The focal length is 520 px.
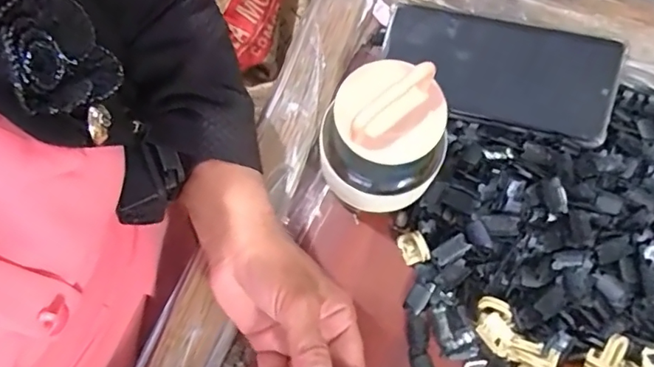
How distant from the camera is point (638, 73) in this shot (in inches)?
14.55

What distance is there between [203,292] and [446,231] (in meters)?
0.170

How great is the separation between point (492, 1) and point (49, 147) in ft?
1.038

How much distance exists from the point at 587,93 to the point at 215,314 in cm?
29.6

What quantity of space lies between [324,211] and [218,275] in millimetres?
100

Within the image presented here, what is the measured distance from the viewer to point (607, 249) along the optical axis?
32.9 centimetres

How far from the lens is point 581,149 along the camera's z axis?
0.364 metres

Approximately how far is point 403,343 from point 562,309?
0.343ft

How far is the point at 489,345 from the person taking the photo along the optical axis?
1.103 feet

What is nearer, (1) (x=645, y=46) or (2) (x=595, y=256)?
(2) (x=595, y=256)

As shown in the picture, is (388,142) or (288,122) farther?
(288,122)

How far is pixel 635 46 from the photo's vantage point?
1.206 ft

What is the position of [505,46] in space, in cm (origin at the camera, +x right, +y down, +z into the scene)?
(12.9, -9.9, 37.4)

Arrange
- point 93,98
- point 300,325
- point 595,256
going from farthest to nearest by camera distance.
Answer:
point 595,256, point 300,325, point 93,98

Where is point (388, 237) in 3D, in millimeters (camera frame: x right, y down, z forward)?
(44, 39, 369)

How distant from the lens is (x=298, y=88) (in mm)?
385

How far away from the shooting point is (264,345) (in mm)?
315

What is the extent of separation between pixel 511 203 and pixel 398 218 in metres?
0.076

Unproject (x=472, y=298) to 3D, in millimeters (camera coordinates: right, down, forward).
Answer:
(96, 76, 344)

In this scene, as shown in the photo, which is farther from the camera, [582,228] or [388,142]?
[582,228]

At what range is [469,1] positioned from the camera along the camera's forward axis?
386mm

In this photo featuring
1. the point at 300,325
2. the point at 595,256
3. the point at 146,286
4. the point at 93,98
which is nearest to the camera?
the point at 93,98

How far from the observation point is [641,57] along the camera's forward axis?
0.368m
